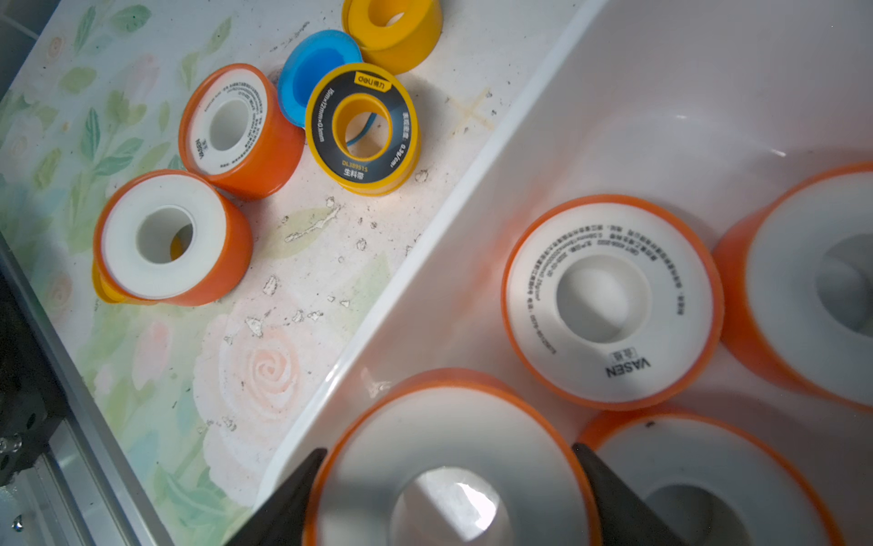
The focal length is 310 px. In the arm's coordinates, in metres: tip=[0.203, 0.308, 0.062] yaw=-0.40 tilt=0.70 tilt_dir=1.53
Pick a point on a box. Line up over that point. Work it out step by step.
Box: pixel (614, 95)
Where the gripper would land: (442, 458)
Offset right in the image ~ 0.064 m
Offset up in the image ~ 0.126 m
Image right, in the arm's axes = (cos(yaw), sin(yaw)) = (cos(-0.40), sin(-0.40)) = (0.921, -0.389)
Image up, in the arm's axes = (-sin(yaw), cos(yaw)) = (0.389, 0.921)
Move = offset right * image right + offset up * image up = 0.064 * (0.921, -0.389) + 0.126 * (0.389, 0.921) = (0.108, 0.091) m
Target = tip + move = (0.203, 0.308) + (0.108, 0.091) = (0.311, 0.399) m
Distance to move = sqrt(0.108**2 + 0.091**2) = 0.141 m
Already lined up (within 0.02 m)? 0.141 >= 0.02, so no
